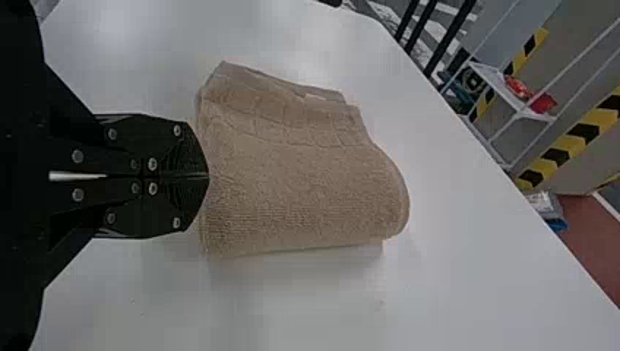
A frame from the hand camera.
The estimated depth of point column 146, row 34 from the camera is 42.1 centimeters.
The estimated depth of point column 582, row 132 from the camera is 176.0 centimeters.
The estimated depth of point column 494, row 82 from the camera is 190.6 centimeters.
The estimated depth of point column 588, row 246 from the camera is 192.2 centimeters.
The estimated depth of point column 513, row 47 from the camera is 214.7 centimeters.
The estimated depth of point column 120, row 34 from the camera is 40.3 centimeters.
